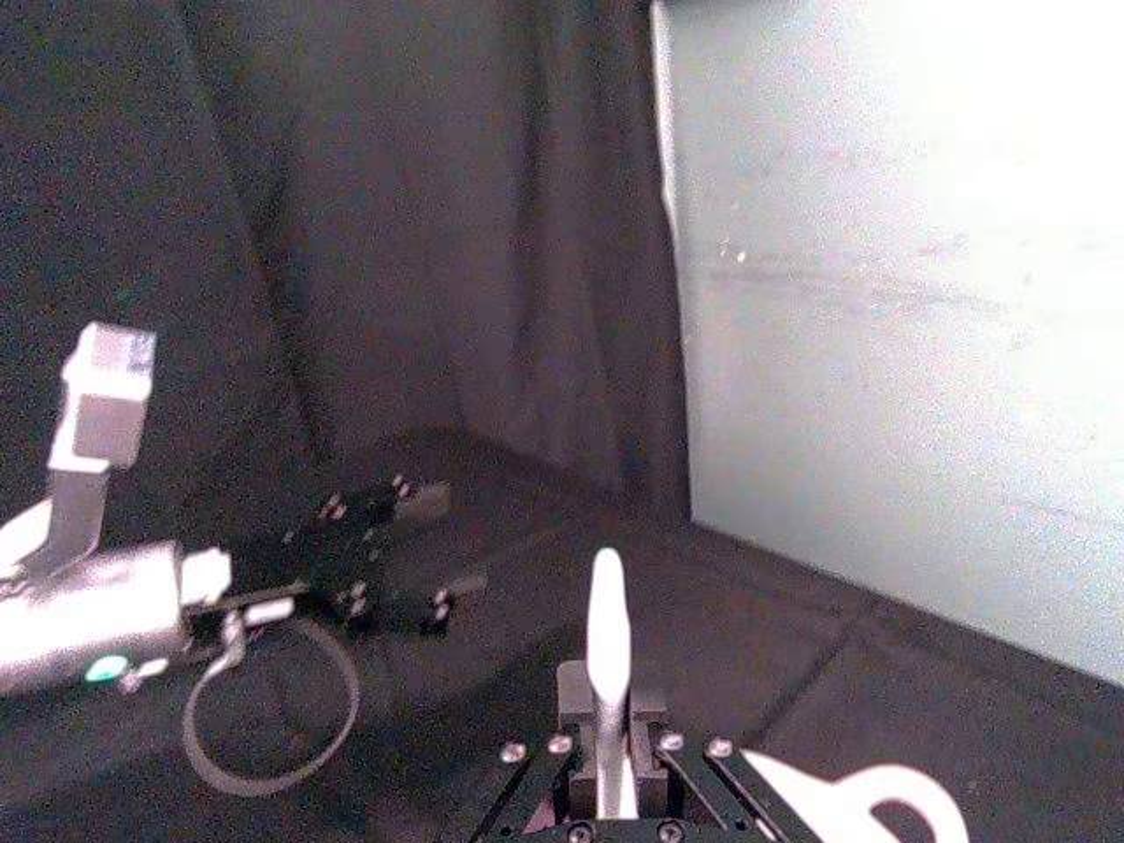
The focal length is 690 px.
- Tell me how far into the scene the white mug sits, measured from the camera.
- About 271mm.
